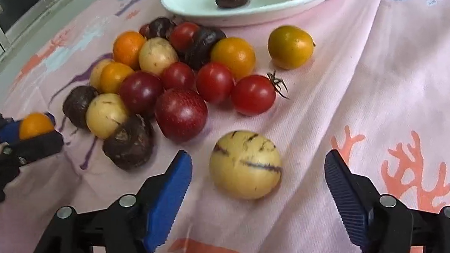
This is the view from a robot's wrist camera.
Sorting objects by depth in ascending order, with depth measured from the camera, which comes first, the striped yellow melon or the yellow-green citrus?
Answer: the striped yellow melon
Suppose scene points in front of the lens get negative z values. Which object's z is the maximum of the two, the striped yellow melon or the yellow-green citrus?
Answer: the striped yellow melon
